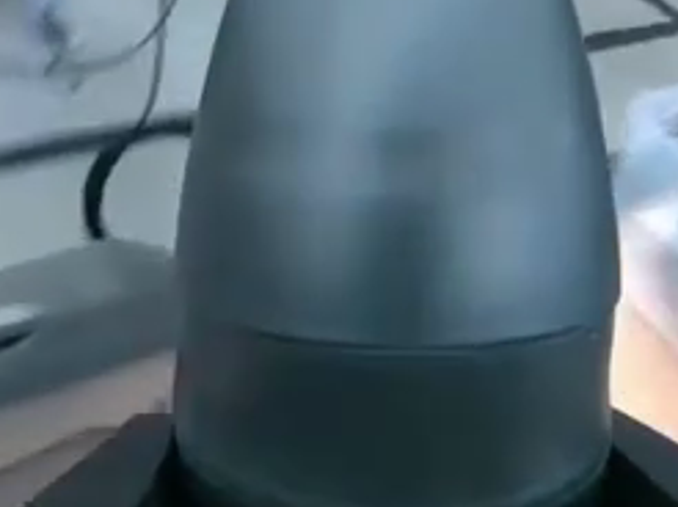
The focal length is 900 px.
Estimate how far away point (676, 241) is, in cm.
39.8
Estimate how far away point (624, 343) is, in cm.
40.5
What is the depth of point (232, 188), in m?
0.08
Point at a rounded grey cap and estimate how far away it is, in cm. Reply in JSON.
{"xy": [381, 298], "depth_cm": 7.6}
